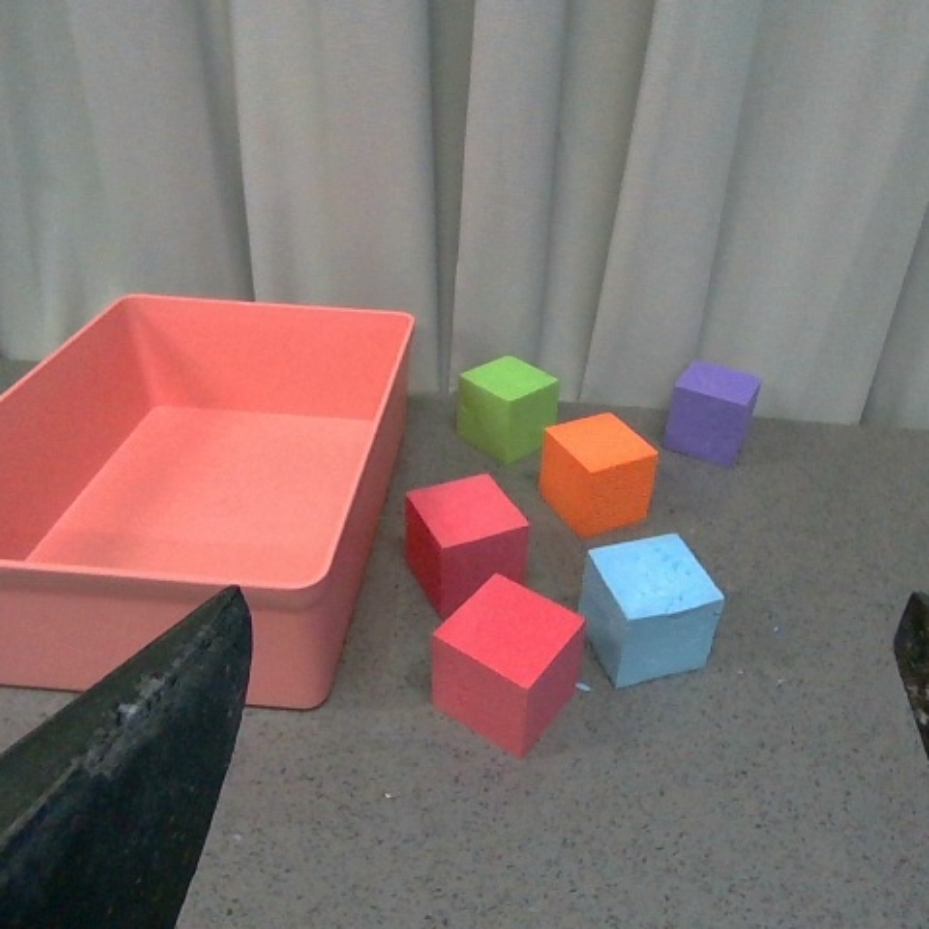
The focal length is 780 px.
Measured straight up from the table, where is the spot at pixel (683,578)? It's 5.9 centimetres up.
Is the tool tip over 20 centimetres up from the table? yep
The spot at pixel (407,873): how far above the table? Its height is 0.0 centimetres.
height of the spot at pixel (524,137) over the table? Its height is 23.1 centimetres.
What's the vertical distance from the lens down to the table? The camera is at 35.2 centimetres.
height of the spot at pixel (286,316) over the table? It's 9.5 centimetres up.
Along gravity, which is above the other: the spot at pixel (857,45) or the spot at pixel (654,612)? The spot at pixel (857,45) is higher.
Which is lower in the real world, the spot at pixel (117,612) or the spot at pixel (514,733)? It's the spot at pixel (514,733).
